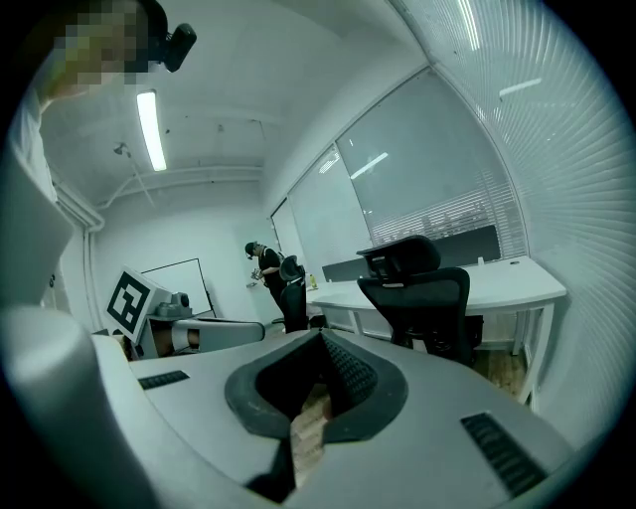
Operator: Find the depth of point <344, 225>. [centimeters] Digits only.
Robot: 171.6
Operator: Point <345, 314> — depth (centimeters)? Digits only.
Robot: 206.0
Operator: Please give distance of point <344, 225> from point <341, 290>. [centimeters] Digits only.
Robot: 75.0
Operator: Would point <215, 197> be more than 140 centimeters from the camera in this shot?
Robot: yes
